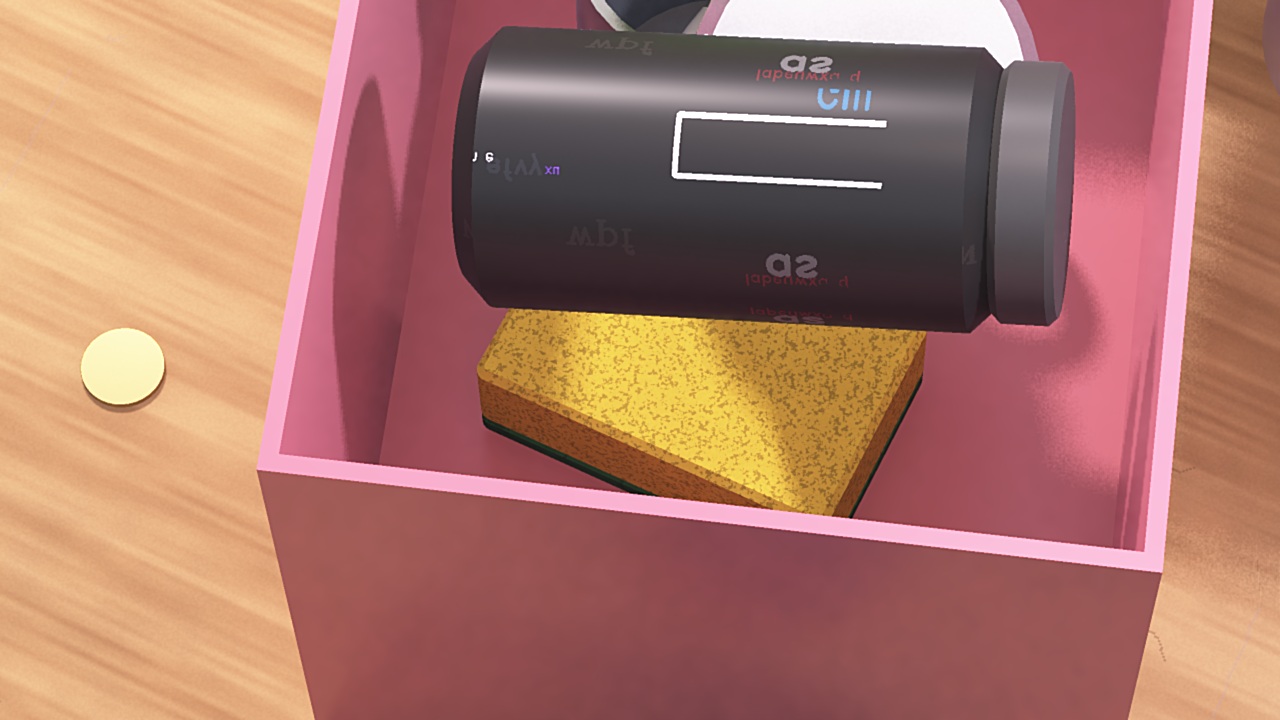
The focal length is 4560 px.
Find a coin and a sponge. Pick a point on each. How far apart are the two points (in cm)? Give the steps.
Coin: pixel (123, 367), depth ≈ 120.1 cm
Sponge: pixel (704, 404), depth ≈ 115.1 cm
Gap in the image plane ≈ 15.3 cm
Depth gap = 120.1 − 115.1 = 5.0 cm
Distance = √(gap in the image plane² + depth gap²) = √(15.3² + 5.0²) = 16.1 cm
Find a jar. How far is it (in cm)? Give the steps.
Location: (763, 179)
Edge pixels: (452, 162), (1072, 195)
Size in pixels = √((1072 − 452)² + (195 − 162)²) = 621 px
True size ≈ 14.2 cm
Distance from the camera = focal length × true size / size in pixels = 4560 × 14.2 / 621 = 104.3 cm
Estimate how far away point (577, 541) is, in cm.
101.9
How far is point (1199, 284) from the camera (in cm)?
120.9
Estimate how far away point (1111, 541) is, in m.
1.175
